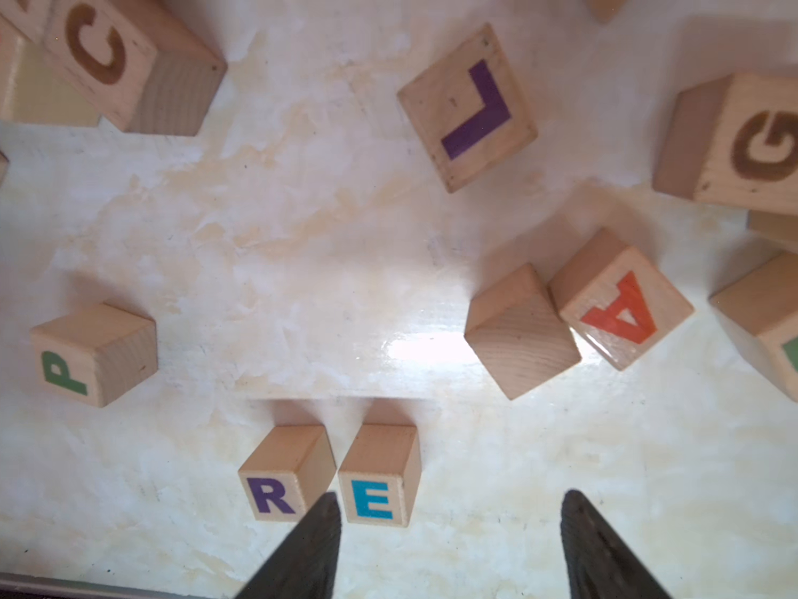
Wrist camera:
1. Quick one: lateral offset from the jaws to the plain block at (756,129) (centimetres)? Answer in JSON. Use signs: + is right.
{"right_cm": 7.8}
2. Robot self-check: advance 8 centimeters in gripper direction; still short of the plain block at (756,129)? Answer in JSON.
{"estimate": false}
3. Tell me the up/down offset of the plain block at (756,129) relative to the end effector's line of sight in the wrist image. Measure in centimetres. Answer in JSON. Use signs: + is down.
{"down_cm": -8.6}
